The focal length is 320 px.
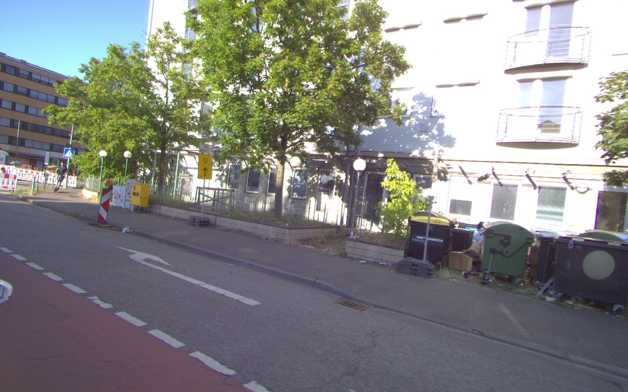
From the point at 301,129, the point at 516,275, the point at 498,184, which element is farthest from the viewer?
the point at 498,184

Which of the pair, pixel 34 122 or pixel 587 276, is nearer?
pixel 587 276

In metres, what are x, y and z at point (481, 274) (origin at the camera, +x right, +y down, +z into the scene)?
(4.47, 1.80, 8.69)

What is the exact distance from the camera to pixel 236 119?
10.3 meters

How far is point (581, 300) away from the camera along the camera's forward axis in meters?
6.82

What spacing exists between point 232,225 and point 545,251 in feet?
31.0

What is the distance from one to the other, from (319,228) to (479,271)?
221 inches

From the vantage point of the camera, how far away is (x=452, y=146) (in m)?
13.6

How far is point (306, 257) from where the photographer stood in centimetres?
872

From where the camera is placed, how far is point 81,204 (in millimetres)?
15997

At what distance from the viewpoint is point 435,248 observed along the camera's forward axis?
8.42 meters

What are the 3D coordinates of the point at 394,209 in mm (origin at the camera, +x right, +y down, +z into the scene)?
(2783, 168, 11276)

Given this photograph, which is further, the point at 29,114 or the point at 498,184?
the point at 29,114

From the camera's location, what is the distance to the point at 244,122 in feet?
34.6

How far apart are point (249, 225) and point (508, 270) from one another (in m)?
7.93

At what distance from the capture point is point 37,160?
59151 mm

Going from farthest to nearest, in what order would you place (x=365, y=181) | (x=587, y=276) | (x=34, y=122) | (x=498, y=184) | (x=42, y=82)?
(x=42, y=82) > (x=34, y=122) > (x=365, y=181) > (x=498, y=184) > (x=587, y=276)

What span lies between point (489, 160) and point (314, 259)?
8712mm

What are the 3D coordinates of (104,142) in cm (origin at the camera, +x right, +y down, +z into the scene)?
(-1214, -342, 1855)

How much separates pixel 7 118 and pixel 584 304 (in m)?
76.3

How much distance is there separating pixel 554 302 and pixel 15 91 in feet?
252

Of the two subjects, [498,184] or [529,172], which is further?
[498,184]

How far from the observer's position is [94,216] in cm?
1241
